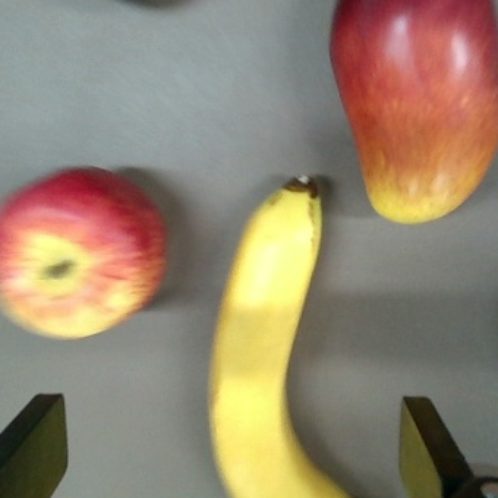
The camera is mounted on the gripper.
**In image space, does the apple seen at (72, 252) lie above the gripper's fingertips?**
yes

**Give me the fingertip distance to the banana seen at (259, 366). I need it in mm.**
93 mm

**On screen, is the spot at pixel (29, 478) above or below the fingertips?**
below

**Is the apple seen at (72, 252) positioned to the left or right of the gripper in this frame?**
left

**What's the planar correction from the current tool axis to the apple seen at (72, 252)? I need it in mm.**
67 mm left, 40 mm up

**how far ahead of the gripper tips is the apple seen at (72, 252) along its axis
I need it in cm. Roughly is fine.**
6 cm

